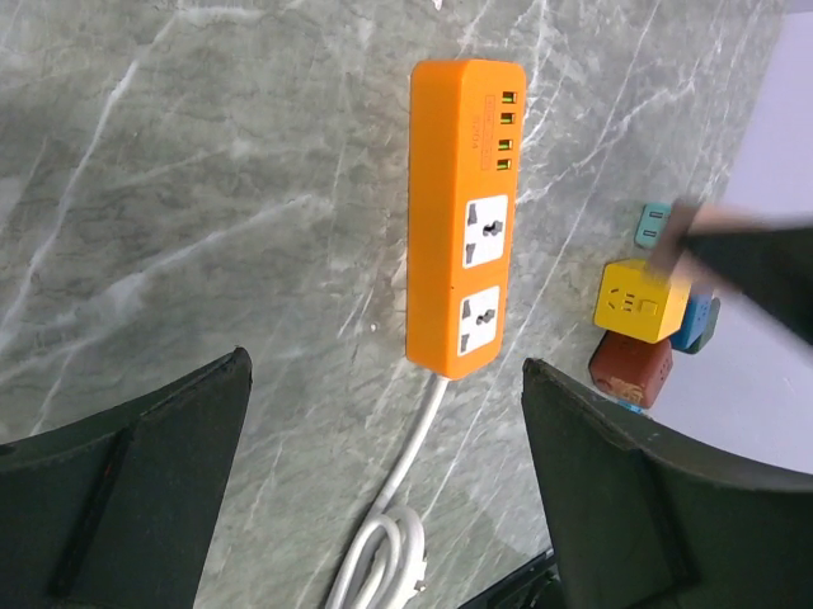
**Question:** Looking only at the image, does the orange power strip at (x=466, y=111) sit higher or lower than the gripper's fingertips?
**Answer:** higher

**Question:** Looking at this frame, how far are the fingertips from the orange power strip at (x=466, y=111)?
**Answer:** 129 millimeters

